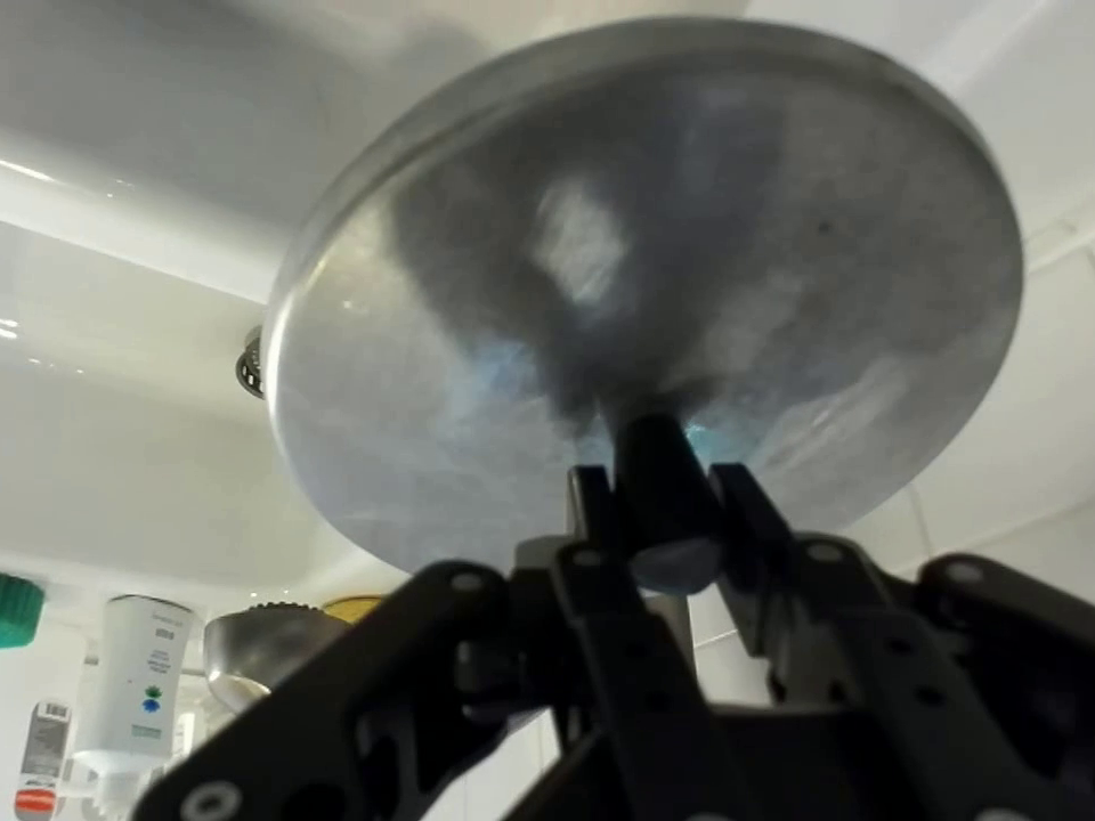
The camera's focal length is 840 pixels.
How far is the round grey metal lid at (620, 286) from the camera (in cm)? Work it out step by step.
Actual size ≈ 13.9 cm
Edges: (265, 324), (1021, 245)
Size in pixels = √((1021 − 265)² + (324 − 245)²) = 760 px
Distance = focal length × actual size ÷ size in pixels = 840 × 13.9 ÷ 760 = 15.4 cm
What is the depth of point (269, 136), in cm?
44.7
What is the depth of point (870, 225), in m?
0.145
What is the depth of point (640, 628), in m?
0.101
